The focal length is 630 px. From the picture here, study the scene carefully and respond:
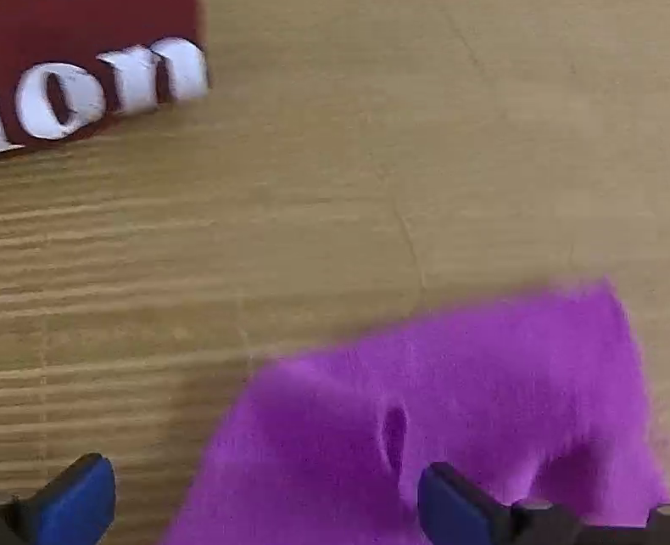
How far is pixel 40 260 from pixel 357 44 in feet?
0.594

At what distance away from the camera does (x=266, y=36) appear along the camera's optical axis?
0.287 m

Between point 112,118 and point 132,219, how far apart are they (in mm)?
50

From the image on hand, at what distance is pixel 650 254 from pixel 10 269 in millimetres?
259

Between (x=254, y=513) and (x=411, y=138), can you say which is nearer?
(x=254, y=513)

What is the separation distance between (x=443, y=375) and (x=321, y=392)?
4.0 centimetres

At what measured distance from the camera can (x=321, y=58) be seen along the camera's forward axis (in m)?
0.285

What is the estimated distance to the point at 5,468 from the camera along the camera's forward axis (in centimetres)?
16.4

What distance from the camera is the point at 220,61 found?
0.271 meters

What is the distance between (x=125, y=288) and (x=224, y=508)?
0.083 meters

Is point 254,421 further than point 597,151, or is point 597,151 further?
point 597,151

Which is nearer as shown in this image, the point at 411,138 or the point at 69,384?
the point at 69,384

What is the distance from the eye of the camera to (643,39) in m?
0.356

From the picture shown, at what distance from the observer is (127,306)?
0.658ft

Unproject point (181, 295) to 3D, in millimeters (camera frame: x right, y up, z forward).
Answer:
(-51, -8, 207)

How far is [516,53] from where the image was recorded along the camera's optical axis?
31.7 centimetres

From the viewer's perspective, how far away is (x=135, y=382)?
18.7 centimetres

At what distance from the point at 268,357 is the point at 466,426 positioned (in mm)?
66

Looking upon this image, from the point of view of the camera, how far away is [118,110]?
9.14 inches

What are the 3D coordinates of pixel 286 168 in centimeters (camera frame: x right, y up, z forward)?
(-1.9, 4.1, 24.5)

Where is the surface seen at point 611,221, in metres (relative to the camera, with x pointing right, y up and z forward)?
(0.124, 0.024, 0.262)
